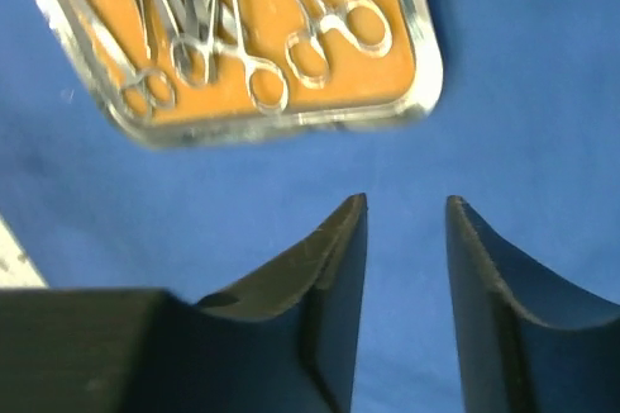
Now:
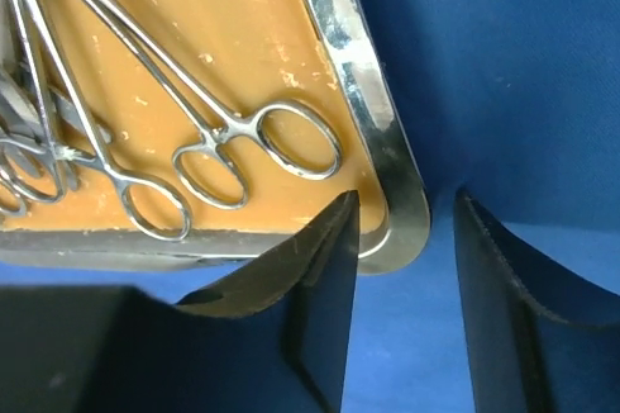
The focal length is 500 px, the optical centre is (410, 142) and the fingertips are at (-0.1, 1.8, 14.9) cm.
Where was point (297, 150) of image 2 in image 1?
[364, 33]
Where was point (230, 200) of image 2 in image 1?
[317, 78]
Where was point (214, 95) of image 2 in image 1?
out of view
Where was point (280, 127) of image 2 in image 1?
[355, 16]
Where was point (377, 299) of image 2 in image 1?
[402, 152]
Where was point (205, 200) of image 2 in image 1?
[300, 80]
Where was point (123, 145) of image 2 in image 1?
[255, 39]
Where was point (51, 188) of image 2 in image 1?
[198, 79]
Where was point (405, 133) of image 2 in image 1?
[430, 17]
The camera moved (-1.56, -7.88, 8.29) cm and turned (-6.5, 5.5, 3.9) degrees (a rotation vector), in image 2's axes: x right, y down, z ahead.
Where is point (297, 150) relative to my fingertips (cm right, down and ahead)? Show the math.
Match in image 1: (364, 33)
Lens distortion: small
With the camera's turn undone = (364, 33) rotated by (6.5, -5.5, -3.9) degrees = (303, -25)
Parallax in y = -25 - 150 = -175 px
Pixels from centre = -25 - 142 = -167 px
Depth = (focal length * move down - pixels from centre * move ahead) / parallax = (500 * (-7.88) - (-167) * 8.29) / (-175) = (-3940 - (-1384.43)) / (-175) = -2555.57 / (-175) = 14.6 cm
Right of the camera = (x - centre x) * depth / focal length = (297 - 410) * 14.6 / 500 = -3.3 cm
Down from the camera = (y - centre y) * depth / focal length = (150 - 142) * 14.6 / 500 = 0.2 cm
Offset = (right, down, depth) - fingertips = (-3.3, 0.2, 14.6) - (-0.1, 1.8, 14.9) = (-3.2, -1.6, -0.3) cm
Between the fingers? maybe
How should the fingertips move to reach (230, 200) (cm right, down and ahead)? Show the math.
Match in image 1: (317, 78)
Lens distortion: small
With the camera's turn undone = (317, 78) rotated by (6.5, -5.5, -3.9) degrees = (257, 26)
Parallax in y = 26 - 200 = -174 px
Pixels from centre = 26 - 142 = -116 px
Depth = (focal length * move down - pixels from centre * move ahead) / parallax = (500 * (-7.88) - (-116) * 8.29) / (-174) = (-3940 - (-961.64)) / (-174) = -2978.36 / (-174) = 17.1 cm
Right of the camera = (x - centre x) * depth / focal length = (230 - 410) * 17.1 / 500 = -6.2 cm
Down from the camera = (y - centre y) * depth / focal length = (200 - 142) * 17.1 / 500 = 2.0 cm
Offset = (right, down, depth) - fingertips = (-6.2, 2.0, 17.1) - (-0.1, 1.8, 14.9) = (-6.1, 0.2, 2.2) cm
Between the fingers? no
